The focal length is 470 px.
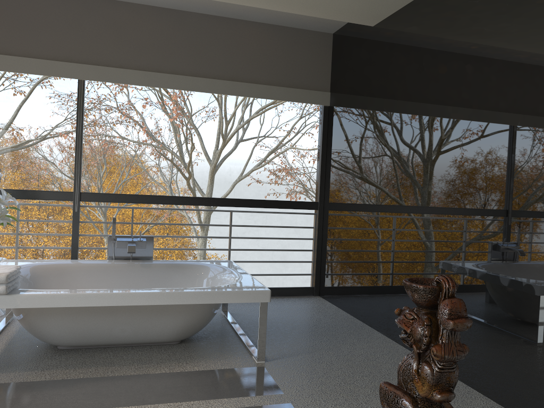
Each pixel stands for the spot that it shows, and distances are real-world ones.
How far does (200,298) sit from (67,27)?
3109 mm

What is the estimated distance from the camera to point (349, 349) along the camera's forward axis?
3629 mm

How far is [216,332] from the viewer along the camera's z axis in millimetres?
3876

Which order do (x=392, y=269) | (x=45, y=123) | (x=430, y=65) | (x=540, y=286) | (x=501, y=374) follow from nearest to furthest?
(x=540, y=286)
(x=501, y=374)
(x=430, y=65)
(x=392, y=269)
(x=45, y=123)

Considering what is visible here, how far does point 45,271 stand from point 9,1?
2.57m

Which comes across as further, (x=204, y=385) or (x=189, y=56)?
(x=189, y=56)

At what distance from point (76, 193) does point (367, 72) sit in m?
3.07

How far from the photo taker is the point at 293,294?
5.35 metres

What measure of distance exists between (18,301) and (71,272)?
114 centimetres

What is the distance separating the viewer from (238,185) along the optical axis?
6.92 m

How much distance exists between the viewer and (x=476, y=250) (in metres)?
3.01

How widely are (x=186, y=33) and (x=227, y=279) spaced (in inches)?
104

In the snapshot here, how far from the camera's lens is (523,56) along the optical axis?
2.70m

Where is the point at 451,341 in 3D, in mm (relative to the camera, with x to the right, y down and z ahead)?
(288, 227, 754)

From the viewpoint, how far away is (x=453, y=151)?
3.26 meters

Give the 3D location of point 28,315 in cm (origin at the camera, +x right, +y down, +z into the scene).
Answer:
(-160, 76, 310)

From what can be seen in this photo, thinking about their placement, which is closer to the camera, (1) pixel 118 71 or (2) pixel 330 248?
(1) pixel 118 71

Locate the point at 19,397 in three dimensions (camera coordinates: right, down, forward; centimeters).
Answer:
(-138, 108, 258)

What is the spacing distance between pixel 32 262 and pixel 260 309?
6.58 feet

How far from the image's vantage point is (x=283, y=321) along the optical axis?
14.1 feet

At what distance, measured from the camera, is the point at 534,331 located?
2.56 metres

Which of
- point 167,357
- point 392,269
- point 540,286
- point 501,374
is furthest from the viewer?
point 392,269

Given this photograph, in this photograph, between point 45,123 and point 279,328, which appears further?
point 45,123
